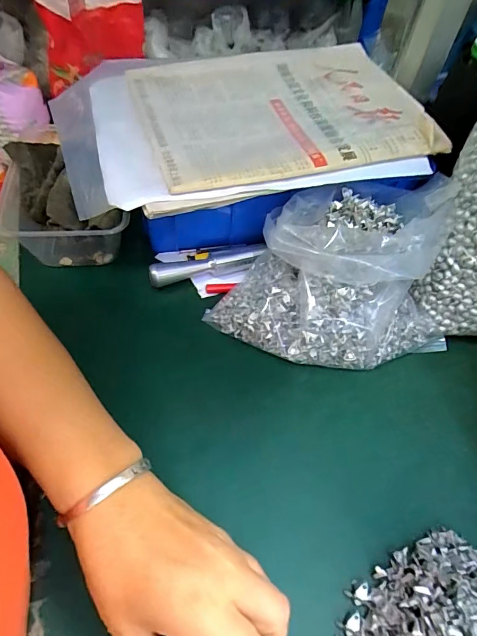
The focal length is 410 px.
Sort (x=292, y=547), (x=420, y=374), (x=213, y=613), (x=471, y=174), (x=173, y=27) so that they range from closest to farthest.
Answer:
(x=213, y=613) → (x=292, y=547) → (x=471, y=174) → (x=420, y=374) → (x=173, y=27)

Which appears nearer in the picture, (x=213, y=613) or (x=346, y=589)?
(x=213, y=613)

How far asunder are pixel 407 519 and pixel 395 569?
36mm

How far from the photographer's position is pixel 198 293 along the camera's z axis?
392mm

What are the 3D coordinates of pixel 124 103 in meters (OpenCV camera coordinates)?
(-0.111, -0.209, 0.397)

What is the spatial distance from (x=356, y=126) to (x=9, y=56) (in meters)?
2.34

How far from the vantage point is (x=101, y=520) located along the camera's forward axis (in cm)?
20.6

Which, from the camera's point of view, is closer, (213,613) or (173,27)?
(213,613)

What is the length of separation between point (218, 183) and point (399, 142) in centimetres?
17.9

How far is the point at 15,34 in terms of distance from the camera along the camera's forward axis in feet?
6.23

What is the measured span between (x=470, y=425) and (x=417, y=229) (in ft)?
0.55

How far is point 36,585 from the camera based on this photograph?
250 mm

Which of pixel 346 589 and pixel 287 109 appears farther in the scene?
pixel 287 109

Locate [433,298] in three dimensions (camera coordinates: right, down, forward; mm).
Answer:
(171, -18, 360)

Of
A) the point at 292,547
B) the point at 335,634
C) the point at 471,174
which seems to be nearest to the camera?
the point at 335,634

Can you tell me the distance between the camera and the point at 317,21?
1.59 m

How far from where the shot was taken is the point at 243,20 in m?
1.45

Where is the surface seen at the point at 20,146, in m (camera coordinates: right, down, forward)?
(-0.215, -0.169, 0.403)

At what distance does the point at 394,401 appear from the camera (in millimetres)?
344

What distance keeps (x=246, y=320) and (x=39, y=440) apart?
186 millimetres

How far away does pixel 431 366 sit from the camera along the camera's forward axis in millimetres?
362

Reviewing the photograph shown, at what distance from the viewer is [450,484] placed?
30.5 cm

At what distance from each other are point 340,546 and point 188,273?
0.836 feet
